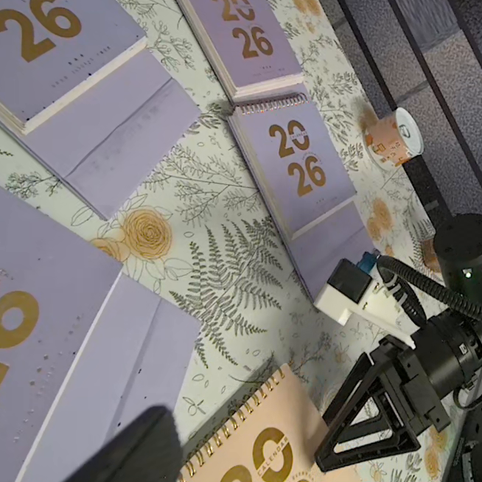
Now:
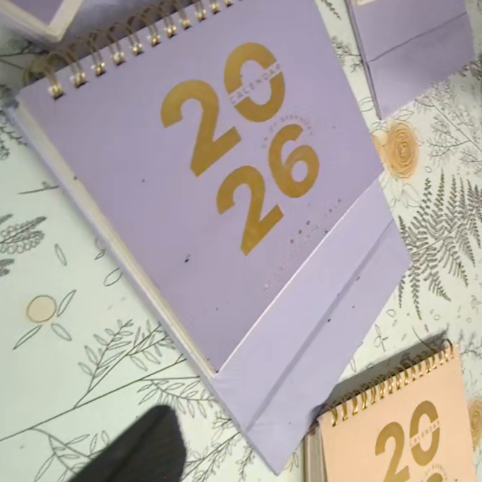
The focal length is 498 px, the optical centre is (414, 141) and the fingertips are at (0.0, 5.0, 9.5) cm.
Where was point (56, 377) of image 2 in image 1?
out of view
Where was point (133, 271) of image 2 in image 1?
out of view
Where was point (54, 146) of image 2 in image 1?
out of view
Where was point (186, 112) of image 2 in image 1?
out of view
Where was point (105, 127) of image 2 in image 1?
out of view
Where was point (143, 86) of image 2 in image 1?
out of view
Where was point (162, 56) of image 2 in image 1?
out of view
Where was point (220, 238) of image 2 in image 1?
out of view
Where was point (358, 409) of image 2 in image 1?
[186, 479]
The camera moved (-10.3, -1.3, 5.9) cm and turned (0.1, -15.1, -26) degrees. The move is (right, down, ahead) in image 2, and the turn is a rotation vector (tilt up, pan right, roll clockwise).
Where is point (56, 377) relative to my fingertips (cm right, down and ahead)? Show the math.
Match in image 1: out of view, so can't triangulate
Estimated depth ≈ 18.9 cm
Right of the camera ≈ -13.7 cm
Down from the camera ≈ 8.4 cm
From the fingertips = (right, down, depth) - fingertips = (-13.7, 8.4, 18.9) - (0.0, 5.0, 9.5) = (-13.7, 3.4, 9.4) cm
Between the fingers? no
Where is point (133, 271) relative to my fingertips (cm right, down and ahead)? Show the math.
Match in image 1: out of view, so can't triangulate
Estimated depth ≈ 20.3 cm
Right of the camera ≈ -11.5 cm
Down from the camera ≈ 5.0 cm
From the fingertips = (right, down, depth) - fingertips = (-11.5, 5.0, 20.3) - (0.0, 5.0, 9.5) = (-11.5, 0.0, 10.8) cm
Between the fingers? no
